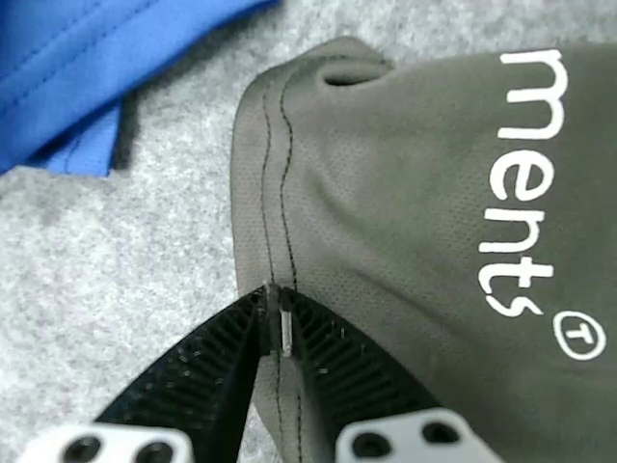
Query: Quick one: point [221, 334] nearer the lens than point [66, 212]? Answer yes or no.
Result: yes
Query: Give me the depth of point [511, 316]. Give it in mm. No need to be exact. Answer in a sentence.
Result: It's 132 millimeters away.
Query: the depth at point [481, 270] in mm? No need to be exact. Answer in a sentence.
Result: Its depth is about 132 millimeters.
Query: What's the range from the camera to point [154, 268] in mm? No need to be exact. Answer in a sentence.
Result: I'd say 147 millimeters.
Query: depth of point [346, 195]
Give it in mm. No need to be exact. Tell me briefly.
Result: About 131 millimeters from the camera.
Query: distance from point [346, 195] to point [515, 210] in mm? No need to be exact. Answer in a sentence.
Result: I get 50 millimeters.
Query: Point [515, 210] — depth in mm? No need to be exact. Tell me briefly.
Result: 130 millimeters.
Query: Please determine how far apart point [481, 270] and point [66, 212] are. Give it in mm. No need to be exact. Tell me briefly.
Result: Best guess: 132 millimeters.
